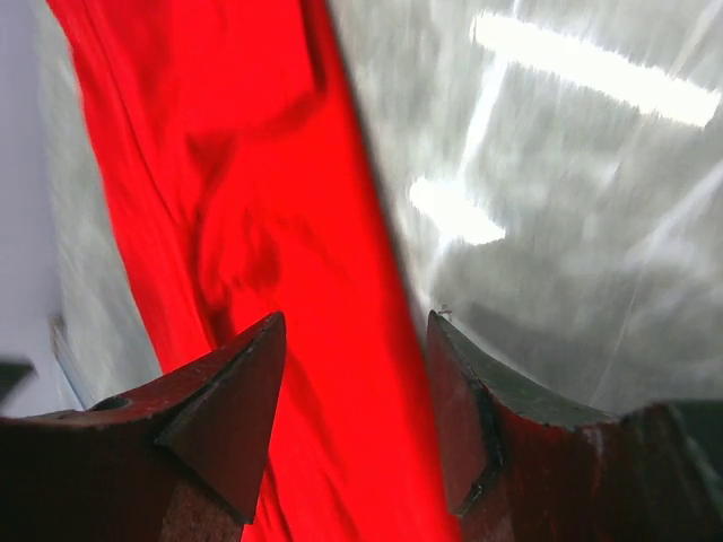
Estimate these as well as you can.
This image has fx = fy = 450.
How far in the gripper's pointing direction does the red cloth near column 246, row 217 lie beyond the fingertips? 7.8 cm
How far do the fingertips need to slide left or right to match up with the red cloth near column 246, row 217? 5.6 cm to the left
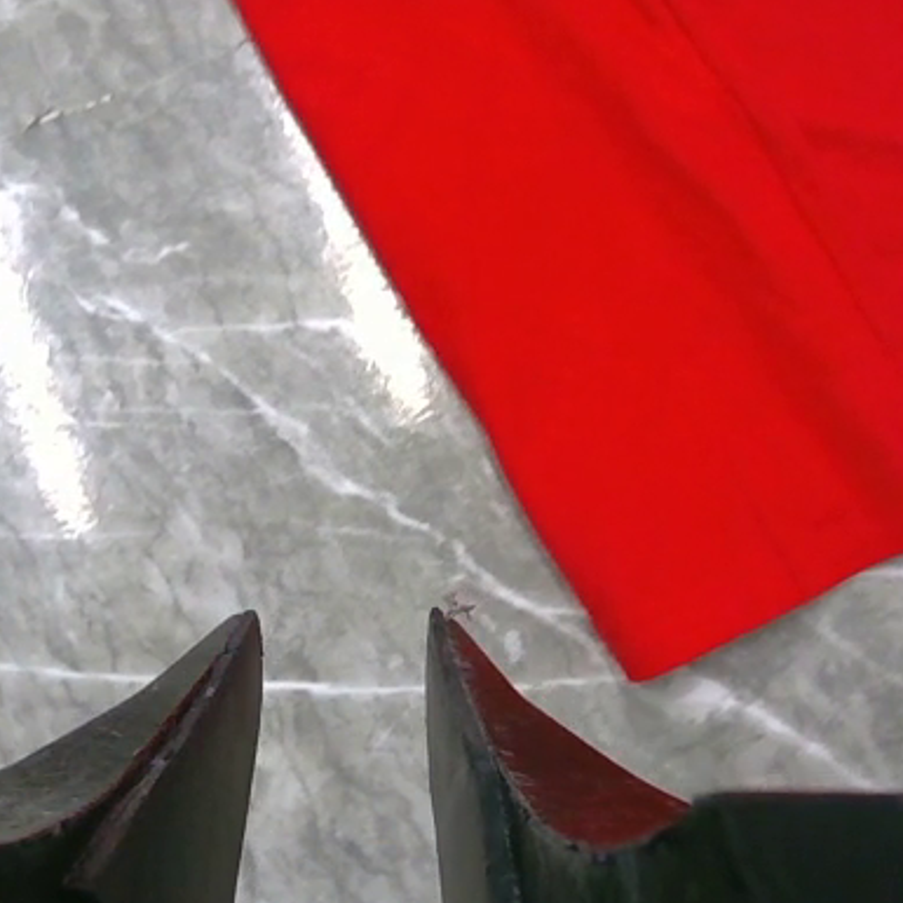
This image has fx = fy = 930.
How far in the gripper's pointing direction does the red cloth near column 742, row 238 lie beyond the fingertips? 15.2 cm
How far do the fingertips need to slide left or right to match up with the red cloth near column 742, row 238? 11.0 cm to the right
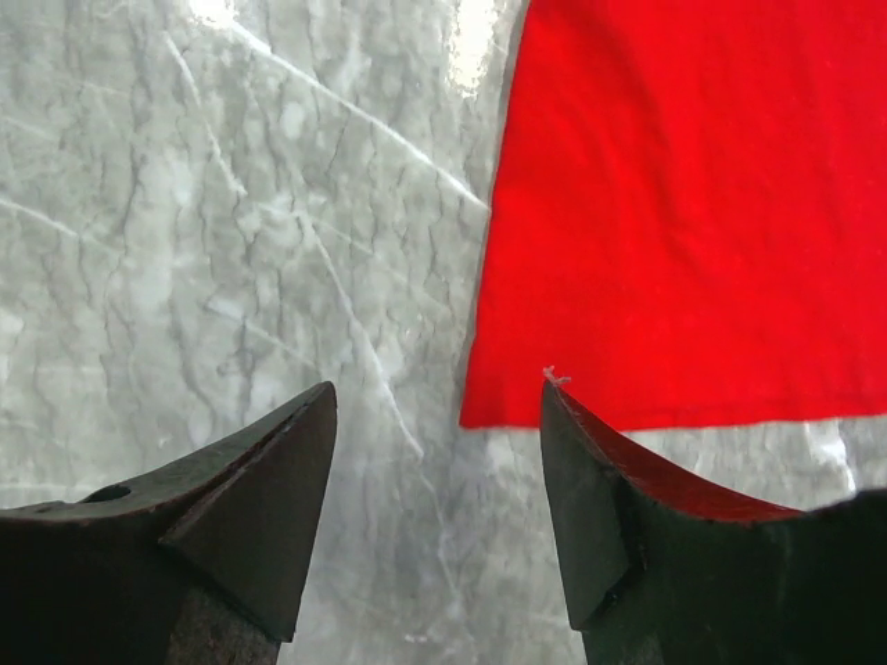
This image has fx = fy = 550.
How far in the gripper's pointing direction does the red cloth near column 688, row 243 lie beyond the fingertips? 6.1 cm
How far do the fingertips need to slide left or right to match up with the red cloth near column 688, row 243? 8.5 cm to the right
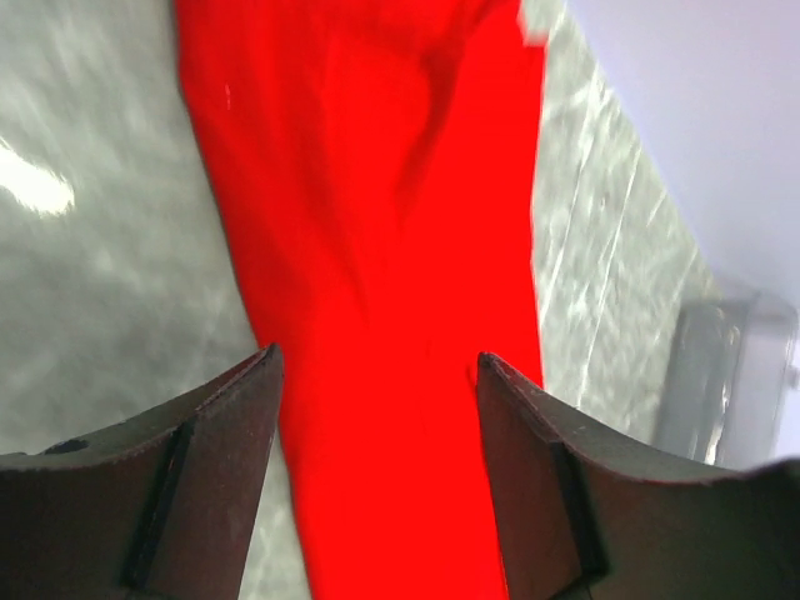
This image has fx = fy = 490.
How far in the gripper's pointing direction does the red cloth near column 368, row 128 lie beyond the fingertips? 17.5 cm
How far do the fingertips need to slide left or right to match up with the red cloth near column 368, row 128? 1.4 cm to the left
